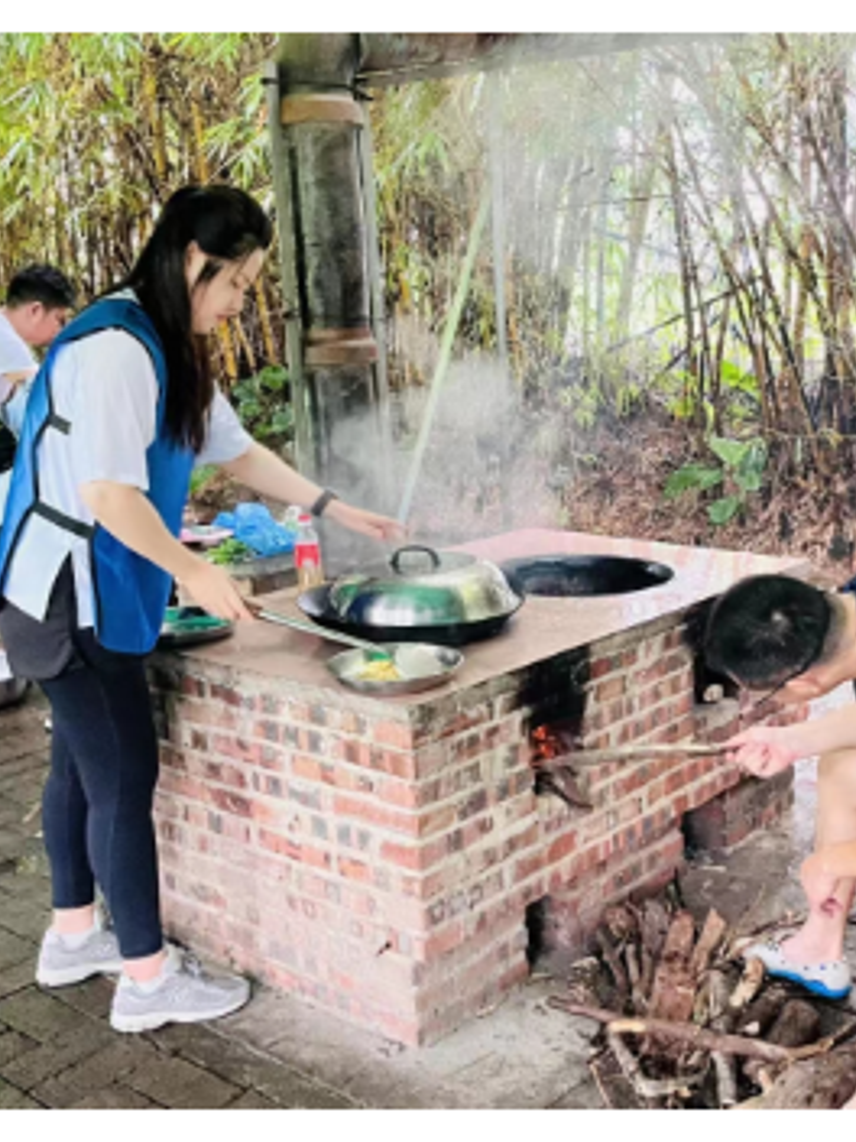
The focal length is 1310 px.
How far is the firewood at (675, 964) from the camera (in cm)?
314.2
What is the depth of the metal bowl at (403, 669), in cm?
294.3
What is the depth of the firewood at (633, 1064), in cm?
283.7
